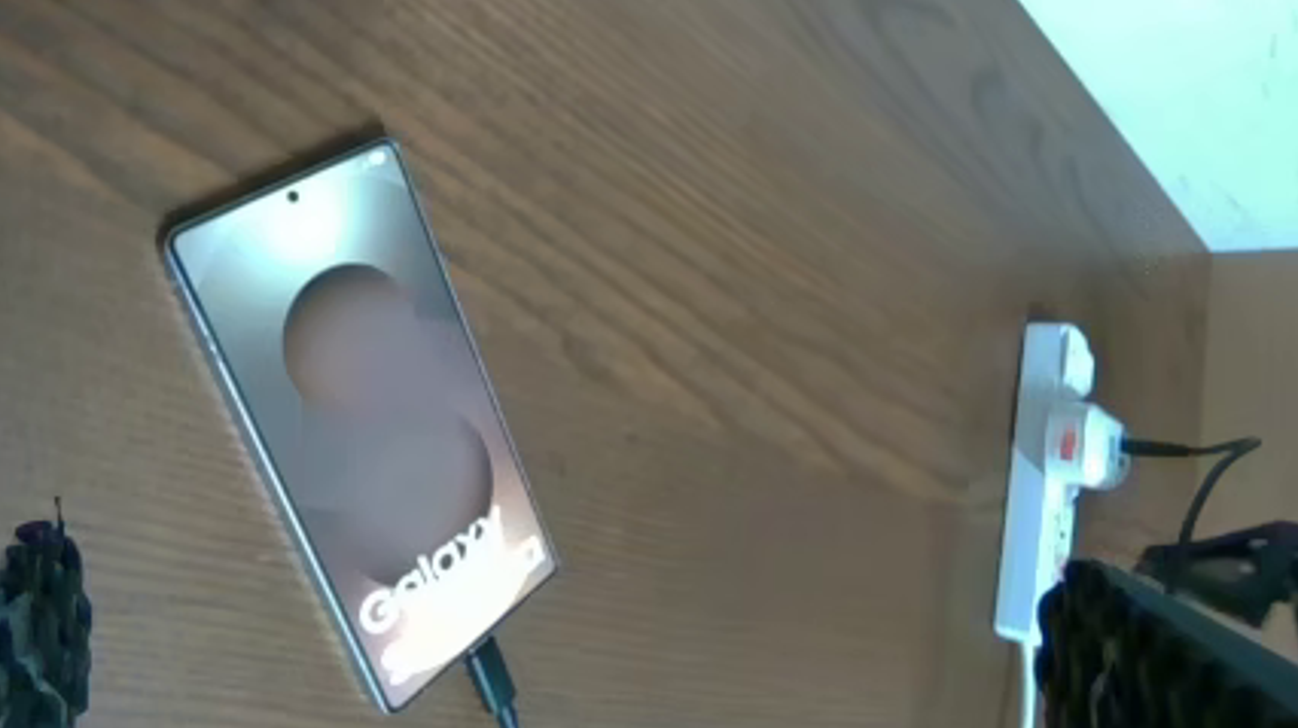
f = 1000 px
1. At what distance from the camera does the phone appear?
I'd say 11.1 inches.
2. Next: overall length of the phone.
My estimate is 6.2 inches.
